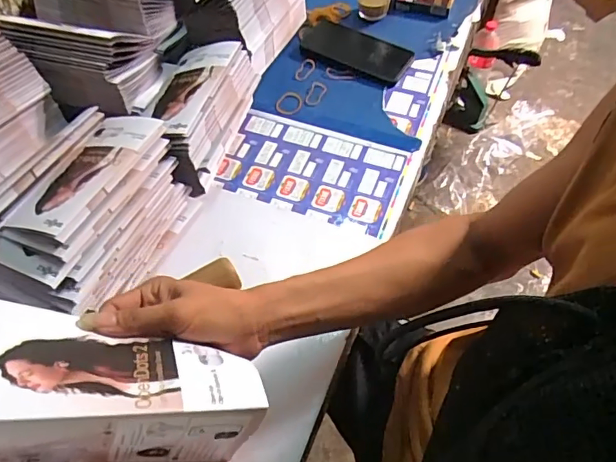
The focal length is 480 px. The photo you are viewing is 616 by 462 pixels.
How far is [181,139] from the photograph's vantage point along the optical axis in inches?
22.06

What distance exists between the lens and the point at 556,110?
5.609ft

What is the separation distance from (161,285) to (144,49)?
0.393 meters

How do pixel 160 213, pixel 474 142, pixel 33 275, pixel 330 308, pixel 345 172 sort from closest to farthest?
pixel 330 308 → pixel 33 275 → pixel 160 213 → pixel 345 172 → pixel 474 142

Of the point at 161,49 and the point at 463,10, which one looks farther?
the point at 463,10

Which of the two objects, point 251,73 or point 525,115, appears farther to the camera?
point 525,115

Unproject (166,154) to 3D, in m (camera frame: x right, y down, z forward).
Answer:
(-0.164, -0.089, 0.563)

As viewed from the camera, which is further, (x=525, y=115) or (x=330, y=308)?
(x=525, y=115)

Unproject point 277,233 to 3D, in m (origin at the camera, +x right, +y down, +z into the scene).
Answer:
(-0.037, 0.003, 0.590)

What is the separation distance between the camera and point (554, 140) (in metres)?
1.623

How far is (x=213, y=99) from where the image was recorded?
0.595 m

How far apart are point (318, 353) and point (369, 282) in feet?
0.390

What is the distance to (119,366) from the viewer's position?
0.317 m

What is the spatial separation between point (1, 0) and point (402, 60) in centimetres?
62.6

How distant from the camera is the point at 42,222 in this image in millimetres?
472

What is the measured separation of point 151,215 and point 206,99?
0.513 ft

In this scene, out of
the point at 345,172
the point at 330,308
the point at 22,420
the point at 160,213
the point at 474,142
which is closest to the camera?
the point at 22,420

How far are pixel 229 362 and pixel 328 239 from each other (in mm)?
272

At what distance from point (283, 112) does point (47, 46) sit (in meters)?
0.308

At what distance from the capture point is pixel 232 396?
30.3 cm

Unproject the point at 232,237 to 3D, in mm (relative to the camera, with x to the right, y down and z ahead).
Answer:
(-91, 8, 585)

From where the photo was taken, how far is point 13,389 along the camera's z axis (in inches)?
10.67

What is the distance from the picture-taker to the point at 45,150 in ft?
1.768
